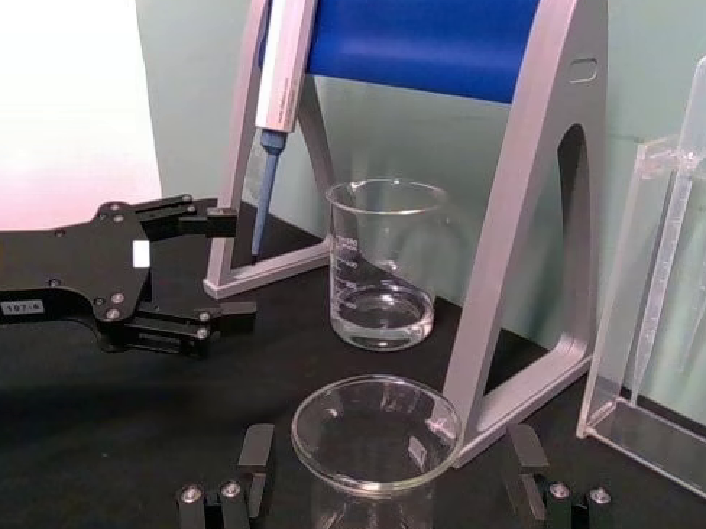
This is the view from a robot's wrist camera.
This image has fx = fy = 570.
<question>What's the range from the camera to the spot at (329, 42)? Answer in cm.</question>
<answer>Its depth is about 41 cm.</answer>
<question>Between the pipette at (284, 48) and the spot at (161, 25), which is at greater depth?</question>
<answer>The spot at (161, 25), by depth.</answer>
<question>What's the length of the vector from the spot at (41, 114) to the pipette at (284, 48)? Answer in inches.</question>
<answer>They're about 25 in apart.</answer>
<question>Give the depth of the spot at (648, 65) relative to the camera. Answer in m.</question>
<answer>Roughly 0.34 m.</answer>
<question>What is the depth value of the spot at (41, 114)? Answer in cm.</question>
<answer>I'd say 88 cm.</answer>
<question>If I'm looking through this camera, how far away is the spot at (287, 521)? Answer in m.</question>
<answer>About 0.30 m from the camera.</answer>
